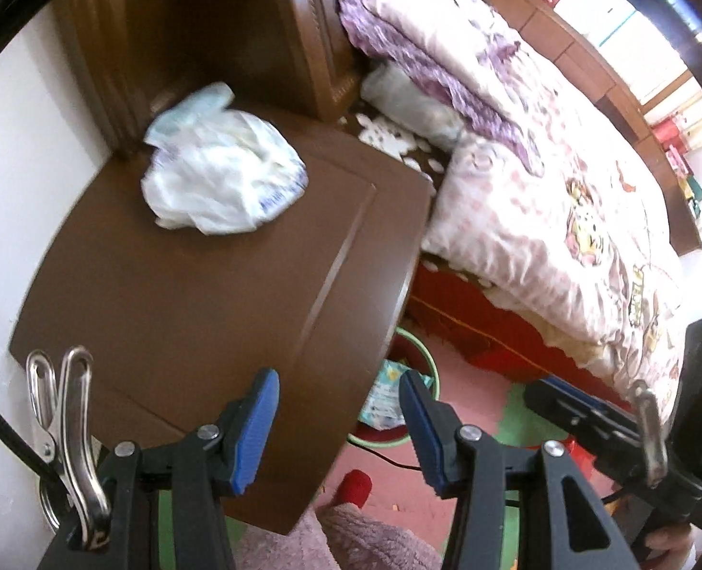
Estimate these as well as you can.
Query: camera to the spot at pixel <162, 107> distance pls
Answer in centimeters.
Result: 27.4 centimeters.
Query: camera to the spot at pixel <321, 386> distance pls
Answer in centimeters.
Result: 26.1 centimeters.
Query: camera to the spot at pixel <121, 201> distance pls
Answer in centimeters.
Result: 25.2 centimeters.
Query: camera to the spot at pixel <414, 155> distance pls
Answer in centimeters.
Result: 47.0 centimeters.
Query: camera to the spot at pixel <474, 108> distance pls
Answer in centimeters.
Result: 41.7 centimeters.
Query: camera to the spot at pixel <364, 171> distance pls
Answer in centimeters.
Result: 33.7 centimeters.
